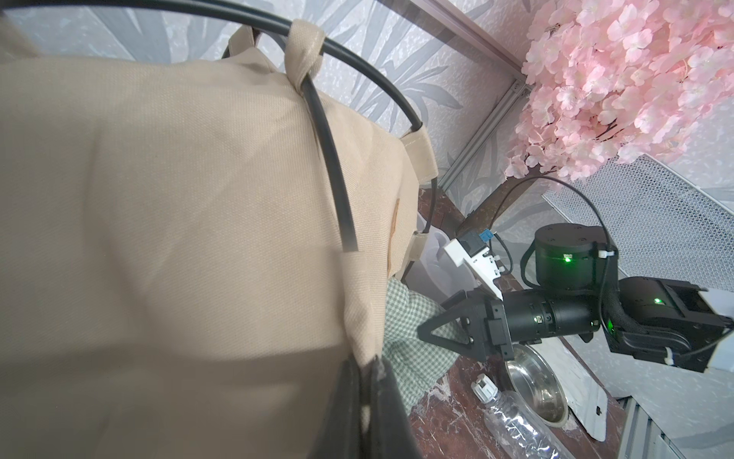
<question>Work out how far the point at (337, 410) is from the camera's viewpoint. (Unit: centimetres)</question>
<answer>6.9</answer>
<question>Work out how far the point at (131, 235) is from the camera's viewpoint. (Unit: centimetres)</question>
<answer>8.6</answer>
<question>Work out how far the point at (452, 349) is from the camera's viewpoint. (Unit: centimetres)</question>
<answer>29.3</answer>
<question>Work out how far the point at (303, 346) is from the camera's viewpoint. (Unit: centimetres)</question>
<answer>9.9</answer>
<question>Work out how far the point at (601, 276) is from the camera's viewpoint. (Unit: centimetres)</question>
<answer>25.7</answer>
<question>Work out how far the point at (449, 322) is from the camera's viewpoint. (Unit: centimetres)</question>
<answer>30.2</answer>
